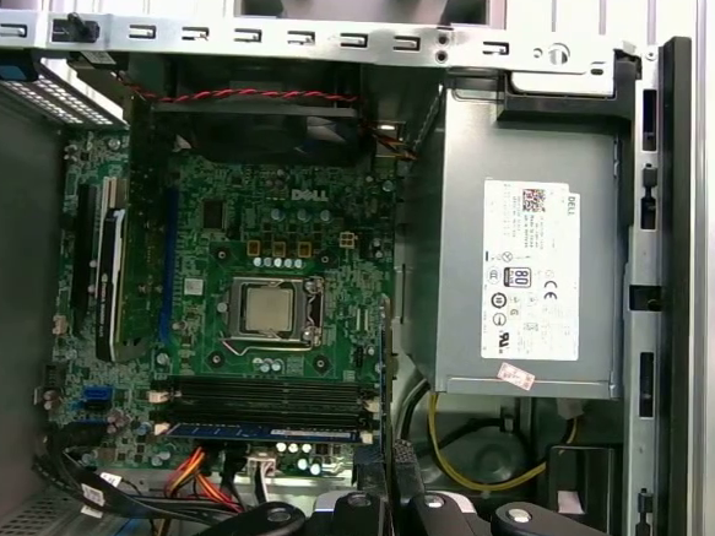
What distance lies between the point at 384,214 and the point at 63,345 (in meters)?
0.25

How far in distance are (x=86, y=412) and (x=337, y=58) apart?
0.30 meters

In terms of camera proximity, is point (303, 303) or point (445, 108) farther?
point (303, 303)

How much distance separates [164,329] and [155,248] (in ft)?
0.20

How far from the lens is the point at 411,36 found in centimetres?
20.1

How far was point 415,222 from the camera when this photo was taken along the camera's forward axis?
0.31m

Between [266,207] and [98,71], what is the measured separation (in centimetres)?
14.0

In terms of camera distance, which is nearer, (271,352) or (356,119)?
(356,119)

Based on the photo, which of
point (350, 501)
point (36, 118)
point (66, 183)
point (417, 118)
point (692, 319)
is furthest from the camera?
point (66, 183)

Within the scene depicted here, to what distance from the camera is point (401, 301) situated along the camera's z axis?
356mm

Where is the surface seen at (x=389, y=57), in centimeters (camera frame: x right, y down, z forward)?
(1.3, -8.8, 20.1)

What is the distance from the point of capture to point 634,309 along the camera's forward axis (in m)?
0.20

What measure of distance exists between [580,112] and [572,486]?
163 millimetres

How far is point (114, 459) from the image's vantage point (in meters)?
0.34

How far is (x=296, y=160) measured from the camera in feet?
0.98

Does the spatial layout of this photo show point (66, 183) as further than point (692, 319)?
Yes

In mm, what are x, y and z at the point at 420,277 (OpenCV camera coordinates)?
(36, 6, 283)

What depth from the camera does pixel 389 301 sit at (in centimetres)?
35.5

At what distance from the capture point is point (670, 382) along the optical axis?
0.659 feet

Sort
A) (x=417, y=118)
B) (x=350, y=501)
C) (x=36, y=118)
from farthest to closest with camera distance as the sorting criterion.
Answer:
1. (x=36, y=118)
2. (x=417, y=118)
3. (x=350, y=501)

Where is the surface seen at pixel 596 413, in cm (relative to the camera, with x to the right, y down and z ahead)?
(12.4, 7.6, 25.2)

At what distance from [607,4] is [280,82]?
12.43 inches

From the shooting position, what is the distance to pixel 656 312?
20.4 cm
